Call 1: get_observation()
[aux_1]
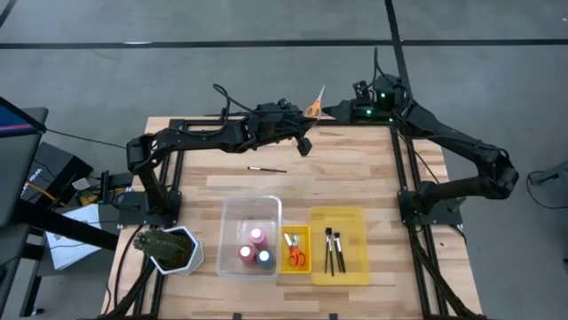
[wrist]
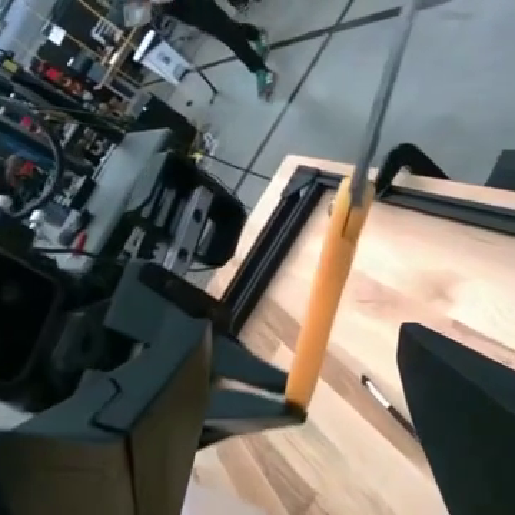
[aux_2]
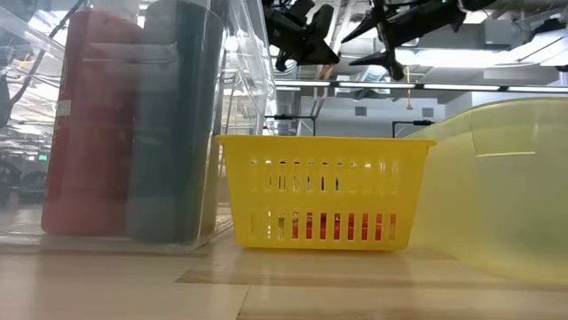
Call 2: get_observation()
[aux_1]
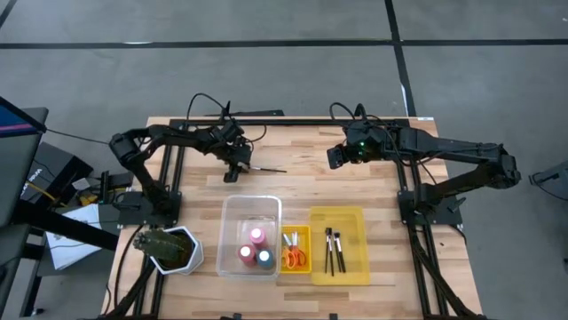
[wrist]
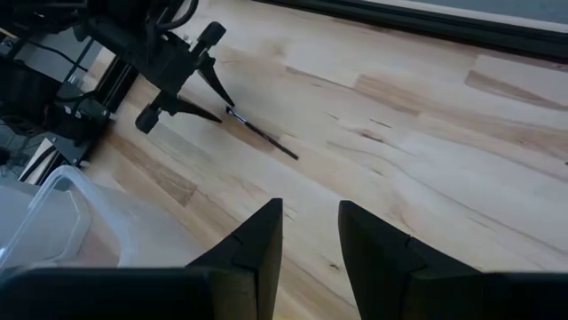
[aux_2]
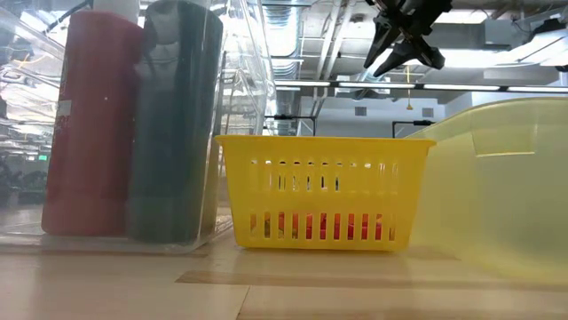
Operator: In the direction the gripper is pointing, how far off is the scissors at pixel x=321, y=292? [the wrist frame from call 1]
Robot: 0.02 m
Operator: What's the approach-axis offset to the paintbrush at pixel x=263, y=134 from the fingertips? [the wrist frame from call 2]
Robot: 0.31 m
